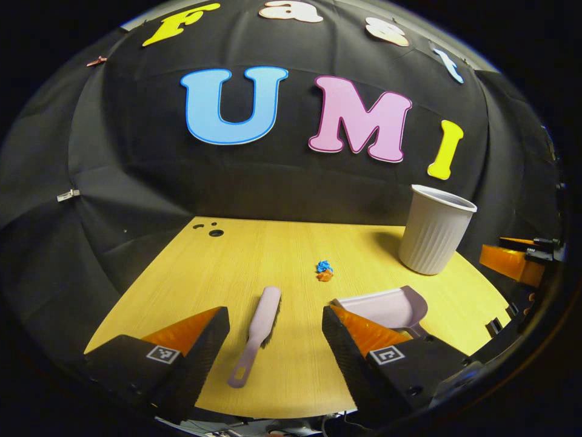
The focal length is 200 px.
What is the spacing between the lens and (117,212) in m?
0.48

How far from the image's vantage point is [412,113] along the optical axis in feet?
1.58

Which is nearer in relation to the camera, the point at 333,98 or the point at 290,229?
the point at 333,98

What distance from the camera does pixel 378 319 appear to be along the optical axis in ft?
1.05

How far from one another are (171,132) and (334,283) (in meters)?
0.70

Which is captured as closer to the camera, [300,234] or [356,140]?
[356,140]

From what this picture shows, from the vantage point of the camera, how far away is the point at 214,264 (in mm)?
461

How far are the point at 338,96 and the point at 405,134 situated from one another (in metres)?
0.27

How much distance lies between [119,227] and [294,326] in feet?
2.20

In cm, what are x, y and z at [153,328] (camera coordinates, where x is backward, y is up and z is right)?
(-23.7, -23.6, -25.3)

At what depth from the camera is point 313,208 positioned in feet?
2.29

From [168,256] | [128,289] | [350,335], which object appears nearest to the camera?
[350,335]

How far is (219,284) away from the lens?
1.301ft

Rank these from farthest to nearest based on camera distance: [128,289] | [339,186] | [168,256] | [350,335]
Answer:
1. [339,186]
2. [168,256]
3. [128,289]
4. [350,335]

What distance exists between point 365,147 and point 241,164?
41.1 centimetres

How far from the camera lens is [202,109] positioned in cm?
45.4

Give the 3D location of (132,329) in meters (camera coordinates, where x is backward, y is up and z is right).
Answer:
(-0.214, -0.243, -0.296)

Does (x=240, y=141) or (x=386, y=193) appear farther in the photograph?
(x=386, y=193)

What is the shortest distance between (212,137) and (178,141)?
126mm

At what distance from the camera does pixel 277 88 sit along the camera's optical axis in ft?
1.47

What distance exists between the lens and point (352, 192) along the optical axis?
670 millimetres

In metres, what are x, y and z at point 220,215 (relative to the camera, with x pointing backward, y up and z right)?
(-0.699, 0.015, -0.264)

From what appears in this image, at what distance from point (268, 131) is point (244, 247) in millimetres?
401
